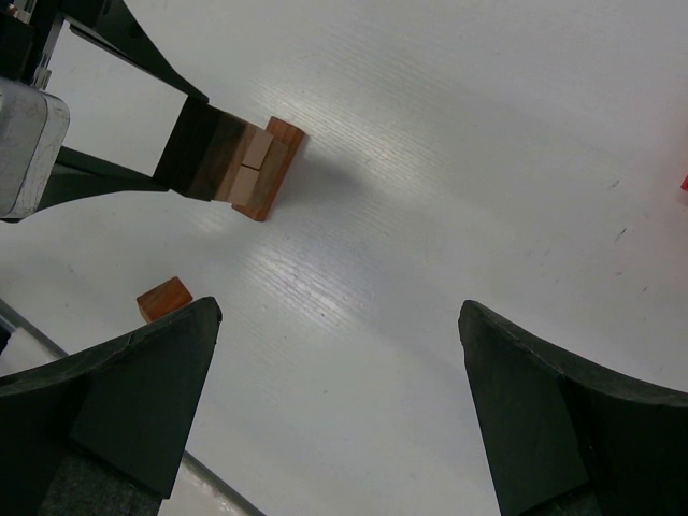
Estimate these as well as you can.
* **approach-axis distance from the gripper tips to the block at pixel <168, 296>:** 5.7 inches
* **the block at pixel <168, 296> side relative to gripper (left/right):** Left
